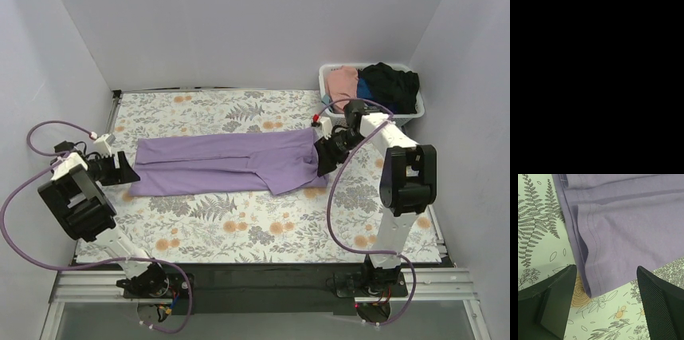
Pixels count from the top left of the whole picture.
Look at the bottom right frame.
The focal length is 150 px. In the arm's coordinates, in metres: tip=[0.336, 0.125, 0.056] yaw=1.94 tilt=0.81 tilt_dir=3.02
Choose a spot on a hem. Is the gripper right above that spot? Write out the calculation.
Hem: at (587, 227)
Spot straight below the gripper: (593, 261)
Error right in the picture ≈ -0.007 m
Error up in the picture ≈ 0.040 m
Picture right, in the arm's axes = (cos(yaw), sin(yaw)) = (cos(1.94), sin(1.94)) = (-0.361, 0.933)
Picture up, in the arm's axes = (-sin(yaw), cos(yaw)) = (-0.933, -0.361)
Move = error right × picture right + error up × picture up = -0.007 × (-0.361, 0.933) + 0.040 × (-0.933, -0.361) = (-0.035, -0.021) m
New position = tip + move = (0.336, 0.125) + (-0.035, -0.021) = (0.301, 0.104) m
Distance to move = √((-0.035)² + (-0.021)²) = 0.041 m
Lined up (within 0.02 m)? 0.041 ≥ 0.02, so no
